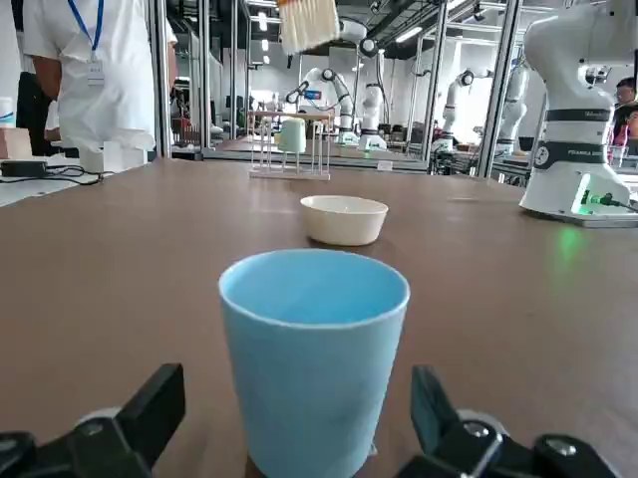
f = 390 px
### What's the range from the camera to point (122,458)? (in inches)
3.1 in.

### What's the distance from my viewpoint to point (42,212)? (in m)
0.568 m.

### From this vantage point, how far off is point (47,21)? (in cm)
112.2 cm.

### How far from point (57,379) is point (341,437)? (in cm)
17.0 cm.

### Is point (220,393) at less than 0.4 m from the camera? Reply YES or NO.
YES.

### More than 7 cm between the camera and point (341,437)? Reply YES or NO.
YES.

